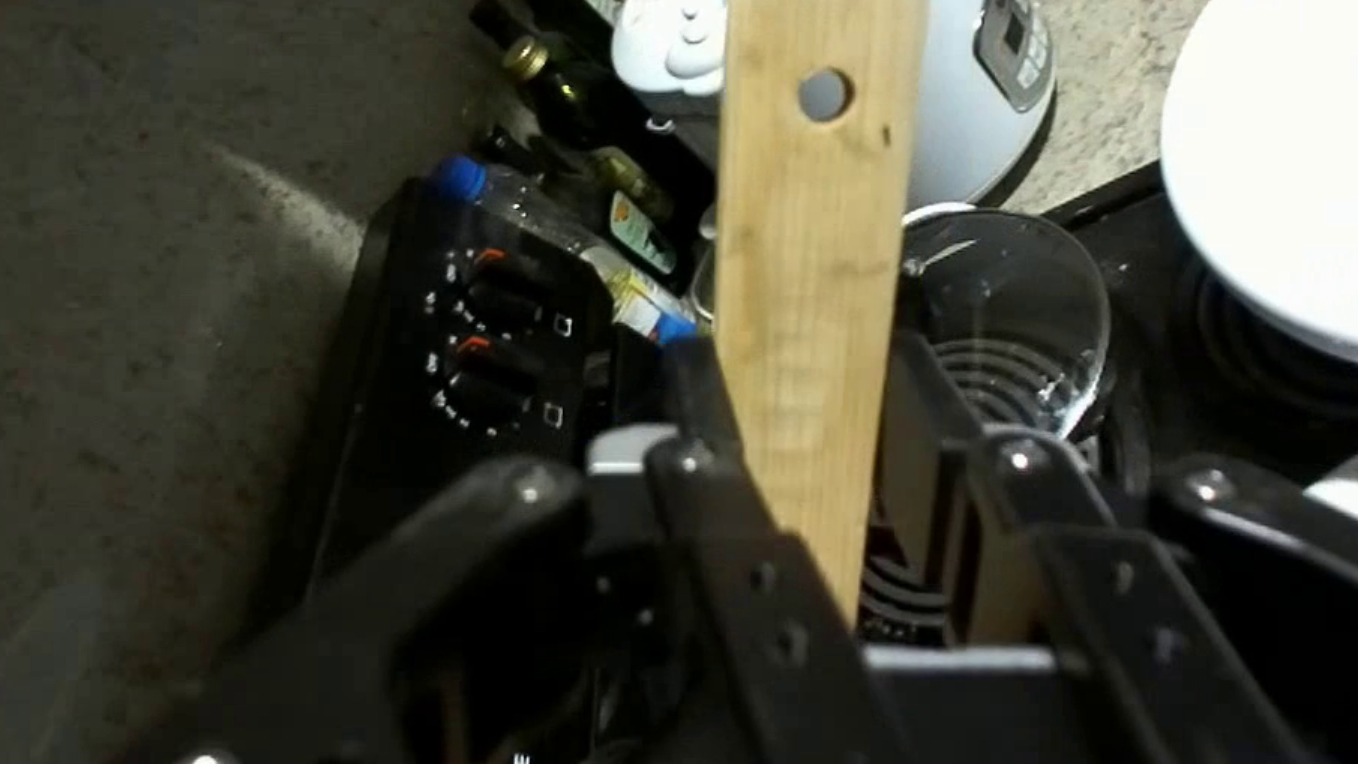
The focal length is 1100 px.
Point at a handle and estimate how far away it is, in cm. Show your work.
Position in the image: (826, 11)
Endpoints: (716, 276), (894, 288)
Span in pixels = sqrt((894 - 716)^2 + (288 - 276)^2) = 178 px
True span: about 2.4 cm
Depth = focal length * true span / span in pixels = 1100 * 2.4 / 178 = 14.8 cm
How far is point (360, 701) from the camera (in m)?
0.088
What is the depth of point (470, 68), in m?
1.001
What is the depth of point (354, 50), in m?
0.887
